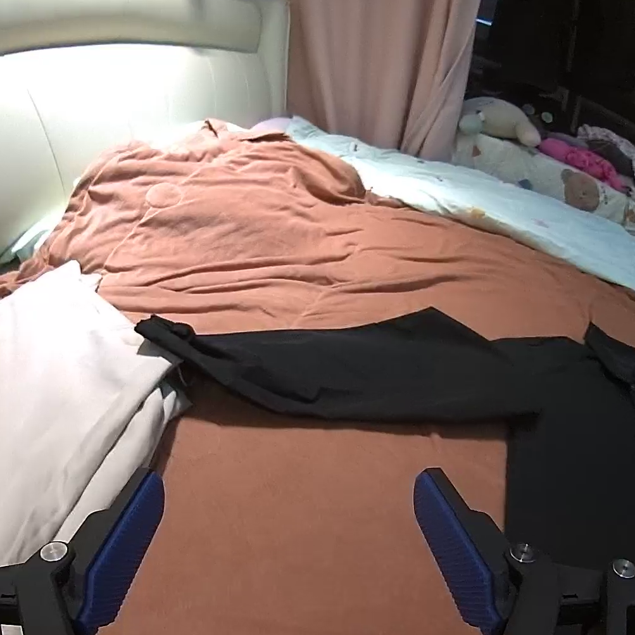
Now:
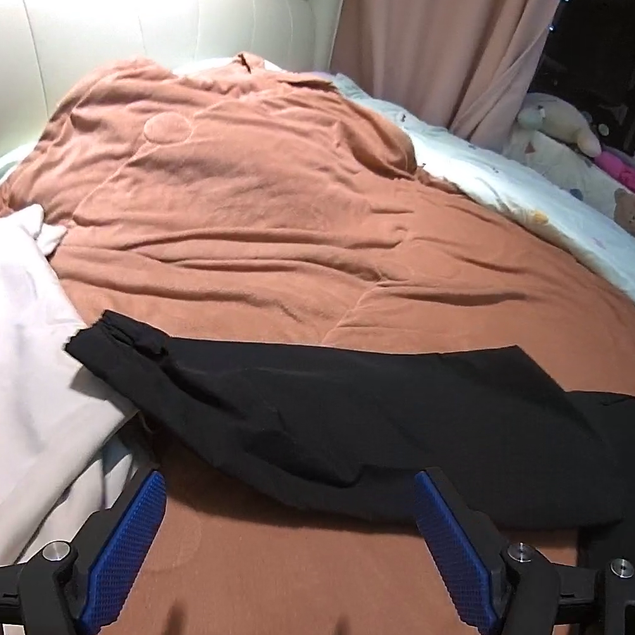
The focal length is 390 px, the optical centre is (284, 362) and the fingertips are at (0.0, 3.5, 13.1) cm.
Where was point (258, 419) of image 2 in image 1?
[248, 361]
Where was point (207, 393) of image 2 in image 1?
[217, 351]
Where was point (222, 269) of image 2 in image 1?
[217, 291]
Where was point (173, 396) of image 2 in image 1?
[197, 354]
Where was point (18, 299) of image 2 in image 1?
[88, 317]
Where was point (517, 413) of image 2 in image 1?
[435, 351]
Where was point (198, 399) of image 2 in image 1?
[211, 355]
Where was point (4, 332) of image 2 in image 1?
[82, 336]
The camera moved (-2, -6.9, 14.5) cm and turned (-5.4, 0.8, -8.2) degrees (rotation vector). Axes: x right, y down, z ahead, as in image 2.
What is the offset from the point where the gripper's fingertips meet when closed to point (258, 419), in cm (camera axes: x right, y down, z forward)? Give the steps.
In image 1: (248, 361)
Lens distortion: small
Corrected for the turn = (248, 361) rotated by (5.4, -0.8, 8.2) degrees = (245, 319)
Parallax in y = 319 − 419 = -100 px
Pixels from centre = 319 − 362 = -43 px
Depth = (focal length × move down − pixels from centre × move ahead) / parallax = (390 × (-6.9) − (-43) × 14.5) / (-100) = (-2691 − (-623.5)) / (-100) = -2067.5 / (-100) = 20.7 cm
Right of the camera = (x − centre x) × depth / focal length = (258 − 284) × 20.7 / 390 = -1.4 cm
Down from the camera = (y − centre y) × depth / focal length = (419 − 362) × 20.7 / 390 = 3.0 cm
Offset = (right, down, depth) − fingertips = (-1.4, 3.0, 20.7) − (0.0, 3.5, 13.1) = (-1.4, -0.5, 7.6) cm
Would closing now pinch that exact spot? no
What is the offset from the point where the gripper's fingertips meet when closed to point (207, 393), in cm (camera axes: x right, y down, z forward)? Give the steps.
In image 1: (217, 351)
Lens distortion: small
Corrected for the turn = (217, 351) rotated by (5.4, -0.8, 8.2) degrees = (216, 304)
Parallax in y = 304 − 393 = -89 px
Pixels from centre = 304 − 362 = -58 px
Depth = (focal length × move down − pixels from centre × move ahead) / parallax = (390 × (-6.9) − (-58) × 14.5) / (-89) = (-2691 − (-841)) / (-89) = -1850 / (-89) = 20.8 cm
Right of the camera = (x − centre x) × depth / focal length = (207 − 284) × 20.8 / 390 = -4.1 cm
Down from the camera = (y − centre y) × depth / focal length = (393 − 362) × 20.8 / 390 = 1.7 cm
Offset = (right, down, depth) − fingertips = (-4.1, 1.7, 20.8) − (0.0, 3.5, 13.1) = (-4.1, -1.8, 7.7) cm
Would closing now pinch that exact spot? no
